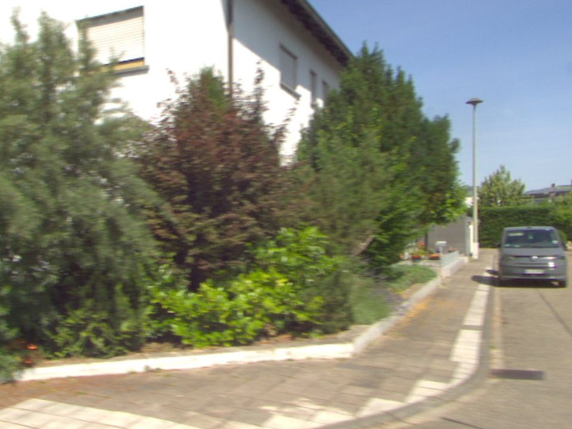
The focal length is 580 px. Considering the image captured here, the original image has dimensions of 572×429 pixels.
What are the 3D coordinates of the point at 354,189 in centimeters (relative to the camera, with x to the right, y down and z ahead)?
(94, -34, 866)

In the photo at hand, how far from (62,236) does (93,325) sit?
111 cm

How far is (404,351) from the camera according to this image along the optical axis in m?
7.96

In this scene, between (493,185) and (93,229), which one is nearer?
(93,229)

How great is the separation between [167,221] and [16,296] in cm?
189

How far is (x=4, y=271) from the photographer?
203 inches

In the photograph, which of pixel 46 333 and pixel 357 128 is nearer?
pixel 46 333

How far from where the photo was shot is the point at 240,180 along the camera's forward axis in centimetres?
738

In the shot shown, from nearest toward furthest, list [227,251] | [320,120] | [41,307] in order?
[41,307]
[227,251]
[320,120]

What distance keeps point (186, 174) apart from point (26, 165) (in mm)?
1949

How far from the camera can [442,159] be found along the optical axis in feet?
40.8

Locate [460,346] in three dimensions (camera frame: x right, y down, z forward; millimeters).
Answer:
(2400, 1783, 8575)

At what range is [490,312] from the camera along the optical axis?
1283 centimetres

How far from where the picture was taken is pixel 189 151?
22.3 ft

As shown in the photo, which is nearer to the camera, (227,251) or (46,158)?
(46,158)

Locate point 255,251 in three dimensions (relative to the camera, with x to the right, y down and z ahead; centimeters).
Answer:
(-41, 47, 767)

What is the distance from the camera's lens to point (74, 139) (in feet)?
18.2

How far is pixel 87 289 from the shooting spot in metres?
6.13

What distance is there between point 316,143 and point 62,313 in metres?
7.86

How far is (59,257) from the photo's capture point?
5714mm

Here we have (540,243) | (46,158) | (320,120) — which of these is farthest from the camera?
(540,243)

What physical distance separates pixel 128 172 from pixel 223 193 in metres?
2.00

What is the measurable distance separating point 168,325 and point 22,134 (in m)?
2.96
